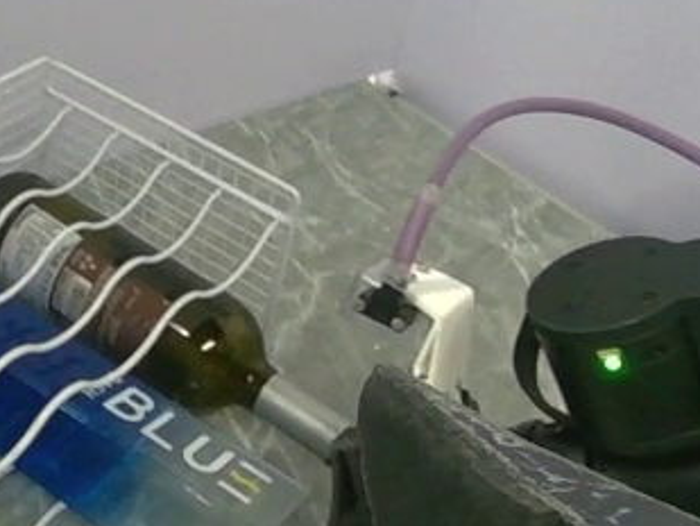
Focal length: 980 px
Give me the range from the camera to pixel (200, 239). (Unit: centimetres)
About 62.9 centimetres.

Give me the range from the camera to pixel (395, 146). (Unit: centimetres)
About 90.8 centimetres.

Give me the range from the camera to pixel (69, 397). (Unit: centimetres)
About 49.1 centimetres.

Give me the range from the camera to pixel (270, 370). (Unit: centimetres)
About 58.0 centimetres.

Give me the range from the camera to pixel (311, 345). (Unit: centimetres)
About 68.4 centimetres.

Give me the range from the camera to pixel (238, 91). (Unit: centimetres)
About 87.0 centimetres.

